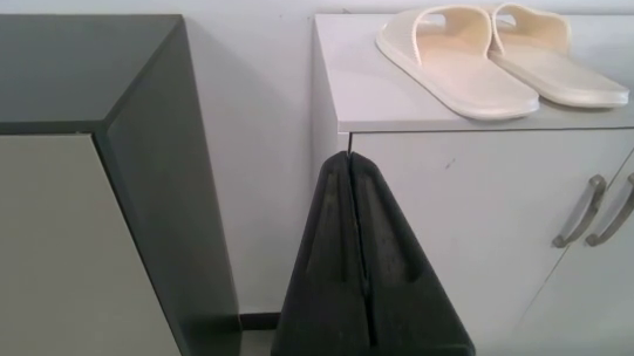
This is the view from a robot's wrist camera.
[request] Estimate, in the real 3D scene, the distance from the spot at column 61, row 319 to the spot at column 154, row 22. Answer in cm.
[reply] Approximately 37.3 centimeters.
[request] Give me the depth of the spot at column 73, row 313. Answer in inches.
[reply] Approximately 16.8 inches.
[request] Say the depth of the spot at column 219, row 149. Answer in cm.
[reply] Approximately 66.0 centimeters.
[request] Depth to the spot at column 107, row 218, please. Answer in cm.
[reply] Approximately 34.2 centimeters.
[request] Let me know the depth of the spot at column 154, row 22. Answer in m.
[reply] Approximately 0.485 meters.
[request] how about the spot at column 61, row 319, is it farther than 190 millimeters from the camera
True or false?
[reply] True.
